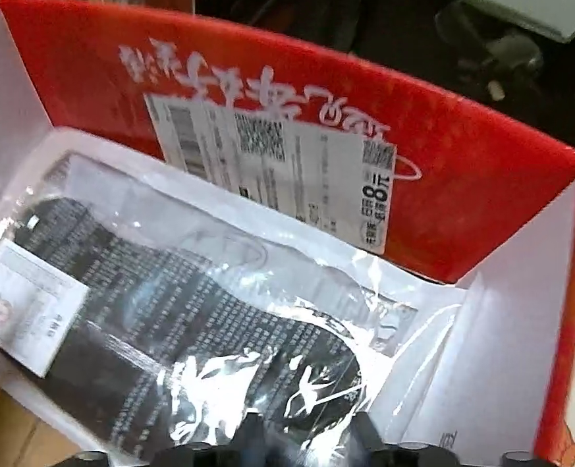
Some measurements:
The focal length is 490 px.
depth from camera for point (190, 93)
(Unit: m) 0.222 meters.
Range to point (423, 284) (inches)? 8.9 inches.
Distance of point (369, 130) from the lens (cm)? 19.5 centimeters.
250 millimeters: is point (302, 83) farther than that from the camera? No.
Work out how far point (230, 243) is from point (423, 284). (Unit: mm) 96 millimeters.
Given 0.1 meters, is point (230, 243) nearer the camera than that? No.
